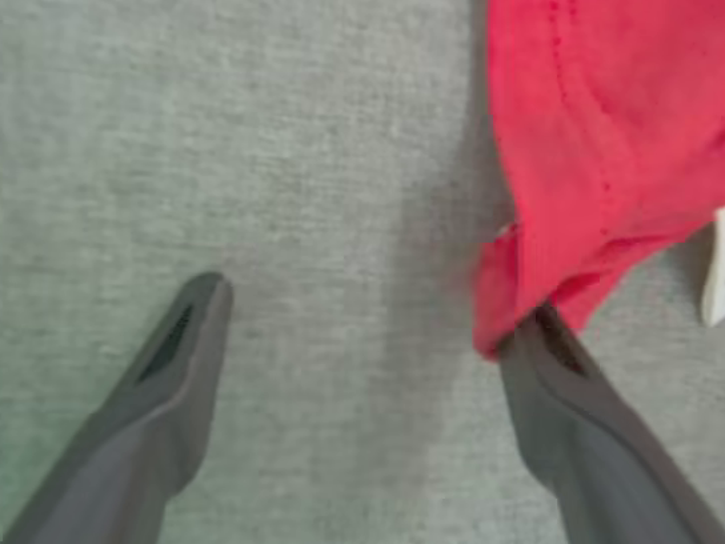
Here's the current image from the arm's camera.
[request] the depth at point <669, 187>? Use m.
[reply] 0.118m
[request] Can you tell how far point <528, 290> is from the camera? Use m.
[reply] 0.097m
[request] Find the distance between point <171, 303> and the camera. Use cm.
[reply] 9.7cm
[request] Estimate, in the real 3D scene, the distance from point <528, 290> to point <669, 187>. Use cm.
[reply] 4.1cm
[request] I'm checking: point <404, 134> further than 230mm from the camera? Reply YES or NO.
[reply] NO
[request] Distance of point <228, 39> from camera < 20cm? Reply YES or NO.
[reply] YES
